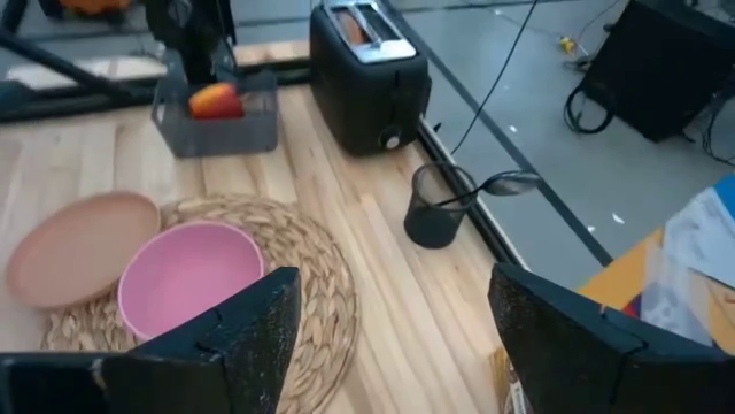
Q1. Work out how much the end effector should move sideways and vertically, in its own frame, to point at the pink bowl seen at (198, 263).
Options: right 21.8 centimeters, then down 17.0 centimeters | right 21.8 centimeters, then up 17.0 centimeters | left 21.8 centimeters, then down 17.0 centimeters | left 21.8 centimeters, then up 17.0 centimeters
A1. left 21.8 centimeters, then down 17.0 centimeters

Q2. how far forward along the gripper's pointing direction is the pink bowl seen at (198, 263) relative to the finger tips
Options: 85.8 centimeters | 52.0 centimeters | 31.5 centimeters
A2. 31.5 centimeters

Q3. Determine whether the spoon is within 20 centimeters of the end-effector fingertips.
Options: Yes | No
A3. No

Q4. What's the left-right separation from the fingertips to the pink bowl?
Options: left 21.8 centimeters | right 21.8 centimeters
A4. left 21.8 centimeters

